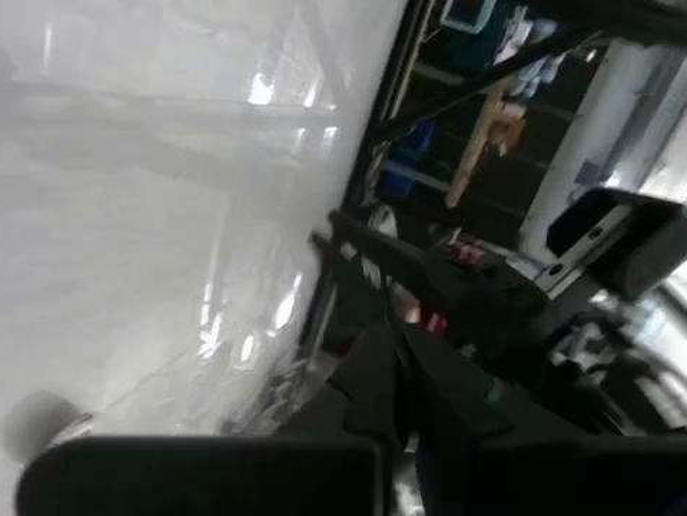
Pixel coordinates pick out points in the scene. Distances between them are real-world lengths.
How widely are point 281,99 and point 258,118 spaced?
35 mm

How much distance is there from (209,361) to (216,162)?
207 millimetres

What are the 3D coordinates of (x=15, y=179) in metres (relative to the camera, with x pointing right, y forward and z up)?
(-0.125, 0.177, 0.030)

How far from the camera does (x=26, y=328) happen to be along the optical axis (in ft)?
0.689

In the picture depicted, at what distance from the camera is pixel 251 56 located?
29.8 centimetres

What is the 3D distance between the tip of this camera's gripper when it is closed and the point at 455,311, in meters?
0.071

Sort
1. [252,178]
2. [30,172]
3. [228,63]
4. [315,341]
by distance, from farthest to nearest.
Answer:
1. [315,341]
2. [252,178]
3. [228,63]
4. [30,172]

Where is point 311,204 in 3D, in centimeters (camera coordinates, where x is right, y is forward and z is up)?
(-3.7, 53.8, 6.2)

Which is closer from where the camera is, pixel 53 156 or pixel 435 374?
pixel 435 374

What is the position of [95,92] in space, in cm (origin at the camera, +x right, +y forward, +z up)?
(-10.5, 19.6, 7.0)

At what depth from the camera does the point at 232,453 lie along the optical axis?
0.035 meters

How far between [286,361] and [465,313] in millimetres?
560

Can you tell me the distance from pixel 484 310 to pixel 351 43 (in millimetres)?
371

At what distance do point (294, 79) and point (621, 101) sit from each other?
12.795 feet

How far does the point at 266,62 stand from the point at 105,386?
0.236 metres

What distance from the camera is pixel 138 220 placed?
255 millimetres

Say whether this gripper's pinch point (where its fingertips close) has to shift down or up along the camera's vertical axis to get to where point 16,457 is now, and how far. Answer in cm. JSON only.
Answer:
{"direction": "down", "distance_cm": 8.3}

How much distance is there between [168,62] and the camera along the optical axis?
23.0cm

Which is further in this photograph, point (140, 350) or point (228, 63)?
point (140, 350)

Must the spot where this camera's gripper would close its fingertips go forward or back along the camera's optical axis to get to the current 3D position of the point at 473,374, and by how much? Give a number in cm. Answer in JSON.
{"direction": "back", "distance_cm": 3.3}

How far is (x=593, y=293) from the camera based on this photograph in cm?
17.9

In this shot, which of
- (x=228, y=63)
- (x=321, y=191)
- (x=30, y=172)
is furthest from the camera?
(x=321, y=191)

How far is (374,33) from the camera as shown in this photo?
511mm

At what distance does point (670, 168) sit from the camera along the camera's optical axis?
3.448 meters

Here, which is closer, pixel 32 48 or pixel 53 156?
pixel 32 48

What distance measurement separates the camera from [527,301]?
0.166 metres

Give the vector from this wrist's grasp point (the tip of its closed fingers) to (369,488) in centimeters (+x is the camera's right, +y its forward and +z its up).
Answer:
(-1.0, -7.4, 0.1)
